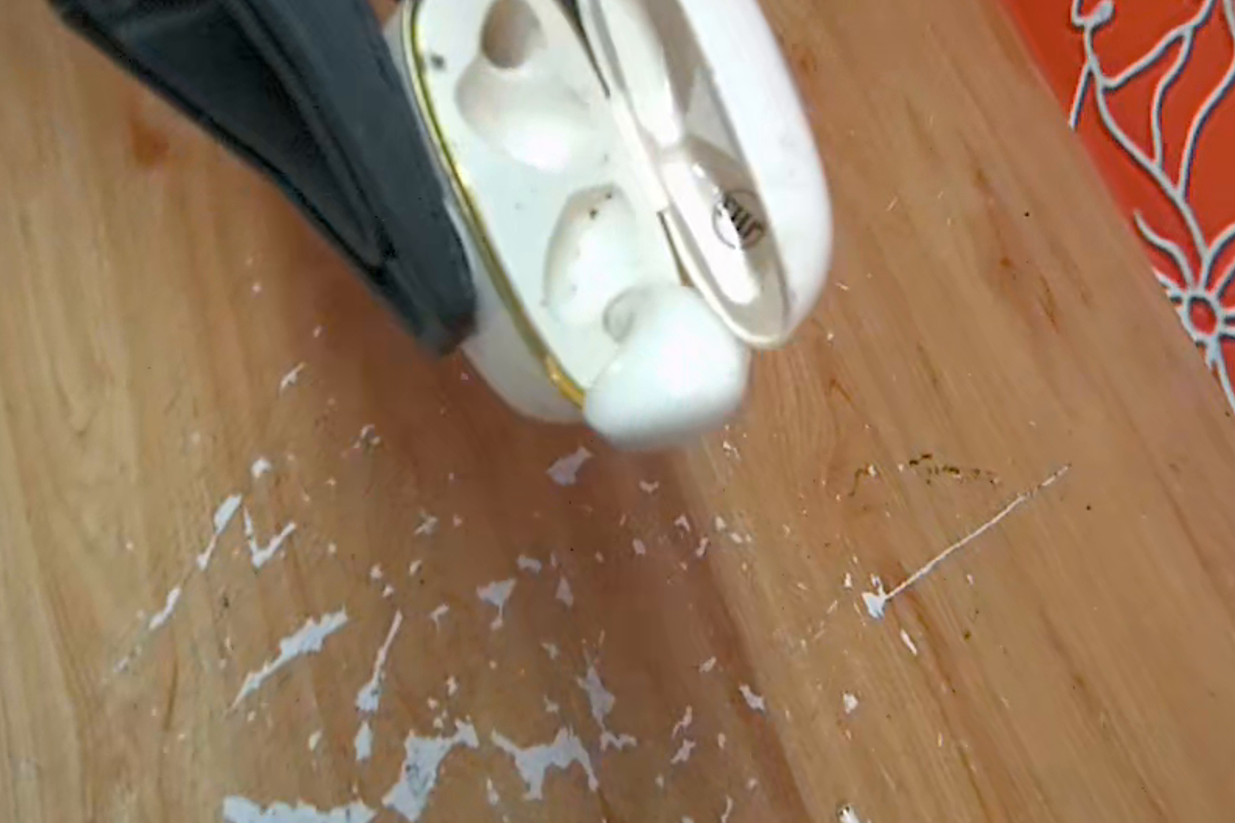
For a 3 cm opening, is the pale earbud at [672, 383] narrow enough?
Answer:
Yep.
